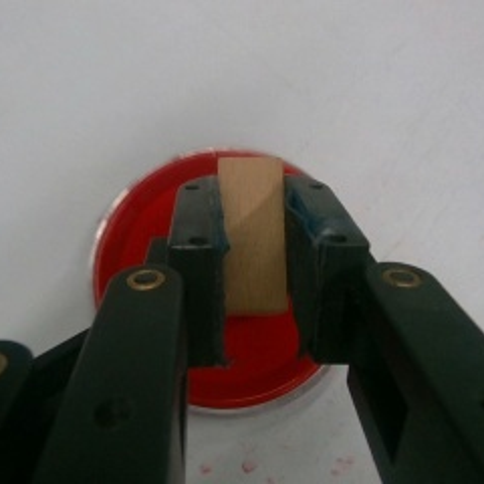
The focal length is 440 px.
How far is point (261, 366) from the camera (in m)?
0.12
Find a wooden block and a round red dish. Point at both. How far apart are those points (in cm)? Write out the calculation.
Wooden block: pixel (251, 176), depth ≈ 10.6 cm
Round red dish: pixel (265, 372), depth ≈ 12.2 cm
Gap in the image plane ≈ 5.2 cm
Depth gap = 12.2 - 10.6 = 1.6 cm
Total distance = √(gap in the image plane² + depth gap²) = √(5.2² + 1.6²) = 5.4 cm
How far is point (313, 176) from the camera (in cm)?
15.0
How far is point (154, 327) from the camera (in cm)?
6.6
